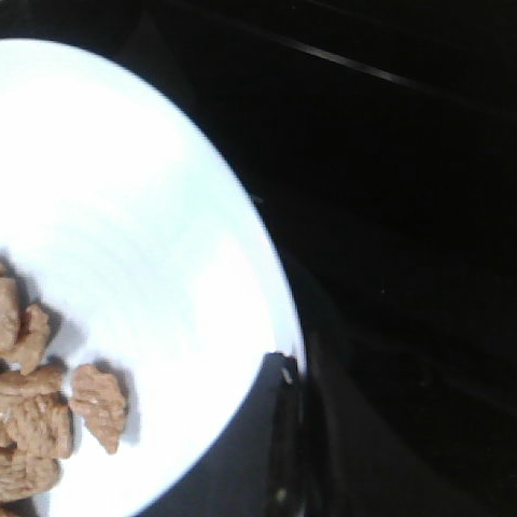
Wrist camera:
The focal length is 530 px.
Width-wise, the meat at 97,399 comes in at 1.3 centimetres.
